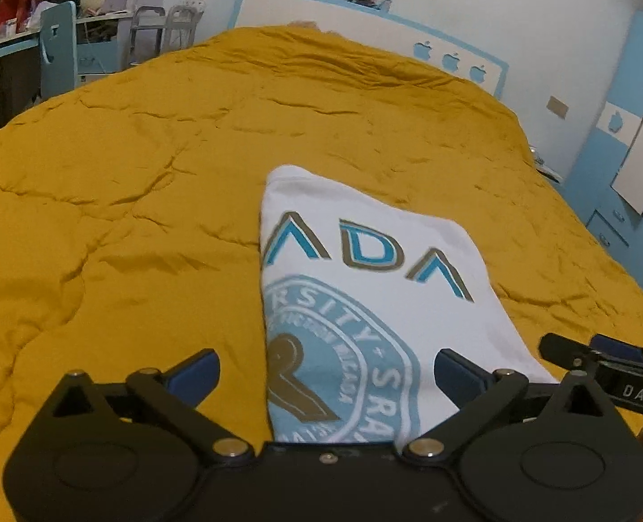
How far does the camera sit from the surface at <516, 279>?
398 millimetres.
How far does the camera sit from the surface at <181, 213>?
336 millimetres.
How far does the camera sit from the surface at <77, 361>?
167 millimetres.
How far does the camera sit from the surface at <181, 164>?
405 millimetres.
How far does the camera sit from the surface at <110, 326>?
202 millimetres.
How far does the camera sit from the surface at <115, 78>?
619 millimetres.
